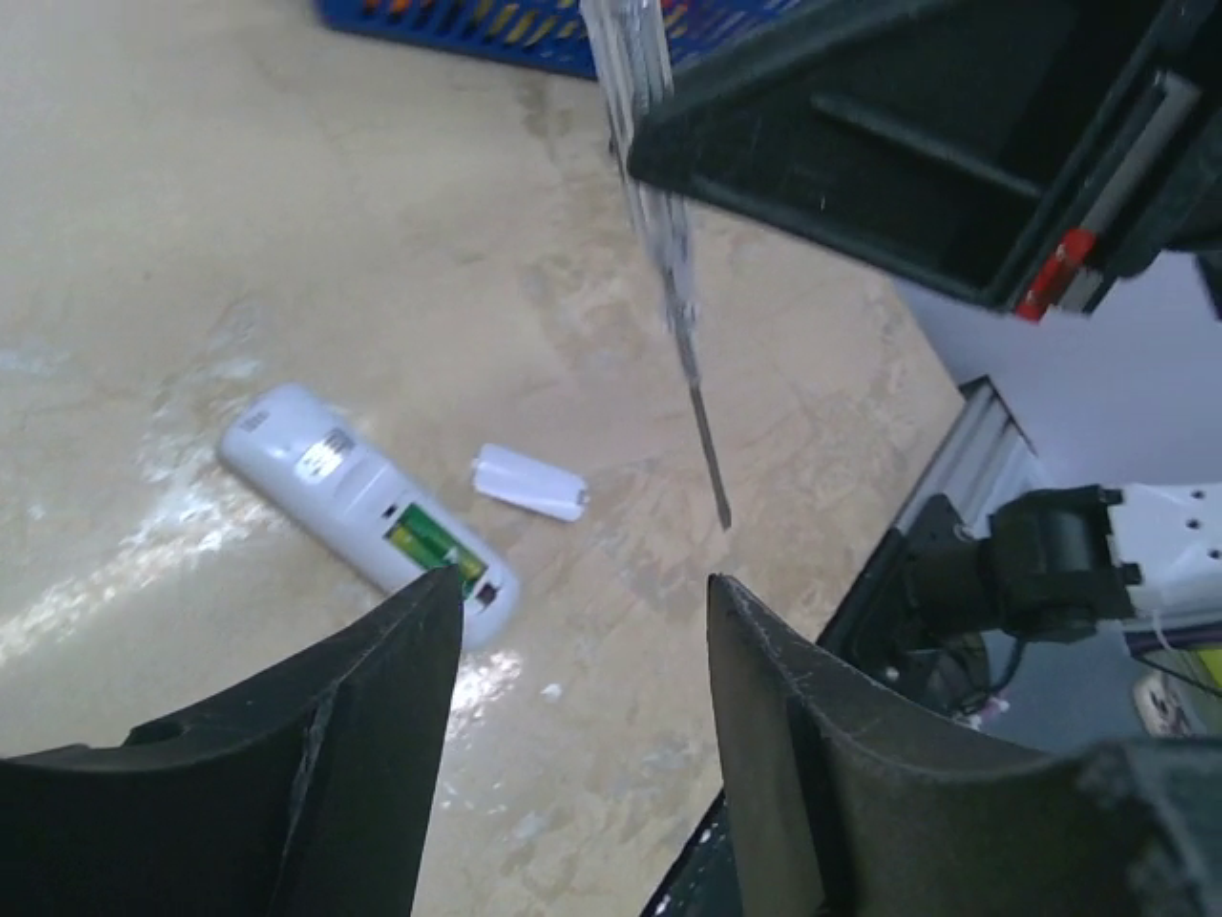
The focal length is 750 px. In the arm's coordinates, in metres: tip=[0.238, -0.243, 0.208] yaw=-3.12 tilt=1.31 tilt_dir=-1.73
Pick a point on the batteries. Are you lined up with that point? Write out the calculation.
Batteries: at (424, 549)
Where the gripper would land if it went straight down: (324, 689)
Offset right in the picture: about 0.027 m
Offset up in the picture: about 0.058 m
Picture right, in the arm's axes = (cos(yaw), sin(yaw)) = (cos(-3.12), sin(-3.12)) = (-1.000, -0.022)
Picture up, in the arm's axes = (-sin(yaw), cos(yaw)) = (0.022, -1.000)
Move = offset right * picture right + offset up * picture up = 0.027 * (-1.000, -0.022) + 0.058 * (0.022, -1.000) = (-0.026, -0.059) m
Goal = tip + move = (0.238, -0.243) + (-0.026, -0.059) = (0.212, -0.302) m
Length of the move = sqrt((-0.026)^2 + (-0.059)^2) = 0.064 m
Lined up (within 0.02 m)? 0.064 >= 0.02, so no
